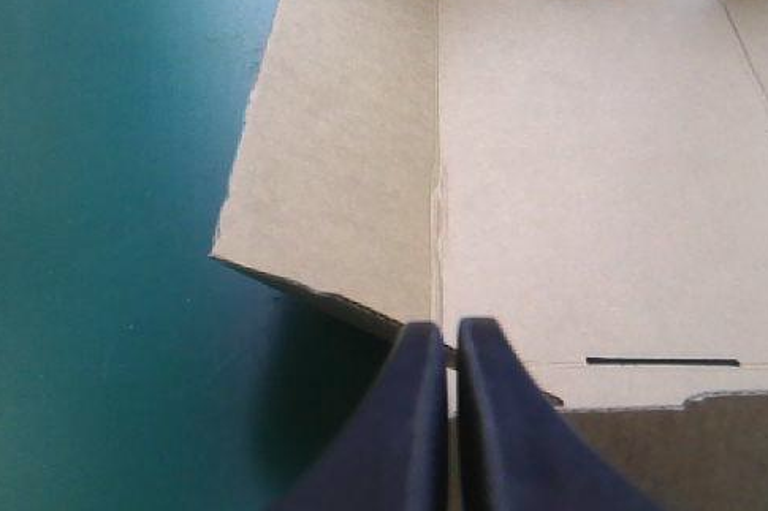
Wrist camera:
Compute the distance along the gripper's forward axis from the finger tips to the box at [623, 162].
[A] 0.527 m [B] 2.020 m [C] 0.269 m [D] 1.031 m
[C]
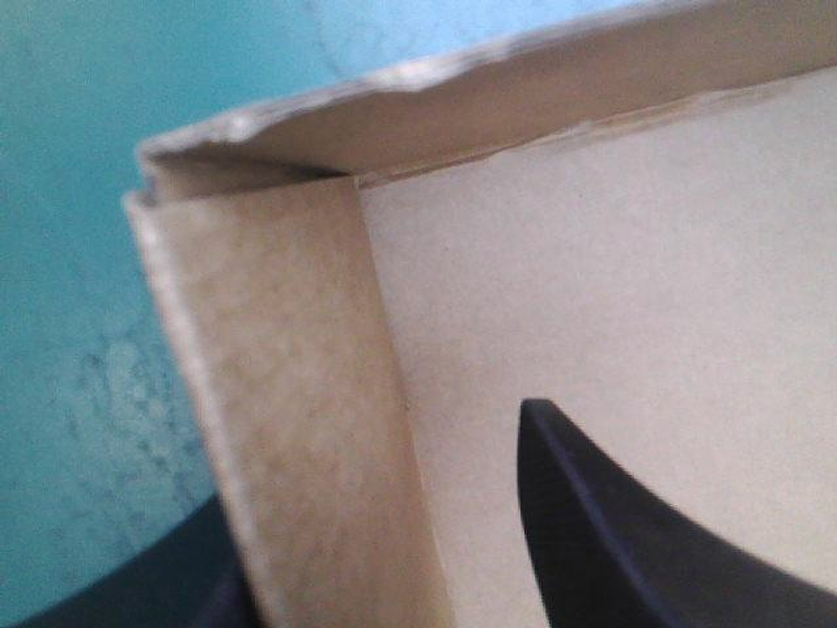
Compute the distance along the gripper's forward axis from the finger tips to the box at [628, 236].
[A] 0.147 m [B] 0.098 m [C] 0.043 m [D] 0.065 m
[D]
